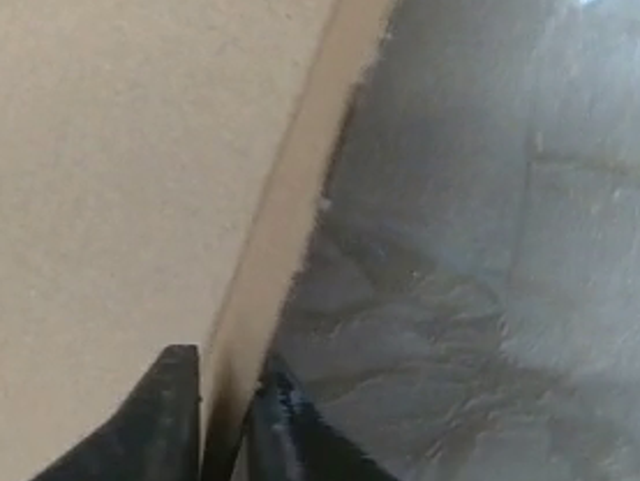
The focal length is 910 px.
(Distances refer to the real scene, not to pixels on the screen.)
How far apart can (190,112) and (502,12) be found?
0.056 meters

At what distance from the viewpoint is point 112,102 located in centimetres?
16.8

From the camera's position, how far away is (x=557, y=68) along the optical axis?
144 mm

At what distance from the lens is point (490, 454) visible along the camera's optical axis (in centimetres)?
15.7

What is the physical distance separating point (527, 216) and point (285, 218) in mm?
39

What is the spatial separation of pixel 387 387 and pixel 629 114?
6.0cm

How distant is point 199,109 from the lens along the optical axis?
16.2 centimetres

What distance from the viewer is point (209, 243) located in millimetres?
165

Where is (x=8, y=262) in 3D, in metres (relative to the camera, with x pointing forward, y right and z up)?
(0.182, -0.064, -0.005)

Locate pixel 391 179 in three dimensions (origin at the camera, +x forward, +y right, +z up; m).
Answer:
(0.156, 0.012, 0.010)

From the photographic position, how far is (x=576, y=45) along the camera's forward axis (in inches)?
5.62

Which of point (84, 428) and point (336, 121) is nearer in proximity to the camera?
point (336, 121)

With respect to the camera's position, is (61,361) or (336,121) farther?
(61,361)

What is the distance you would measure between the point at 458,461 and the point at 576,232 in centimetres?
4.4

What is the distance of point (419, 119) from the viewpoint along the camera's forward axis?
153 millimetres

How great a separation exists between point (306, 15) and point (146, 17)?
1.22 inches

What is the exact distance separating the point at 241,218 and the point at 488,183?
43 millimetres

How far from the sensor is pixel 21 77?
17.4cm

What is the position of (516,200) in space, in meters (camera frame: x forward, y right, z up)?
(0.149, 0.031, 0.006)

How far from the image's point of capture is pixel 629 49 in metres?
0.140
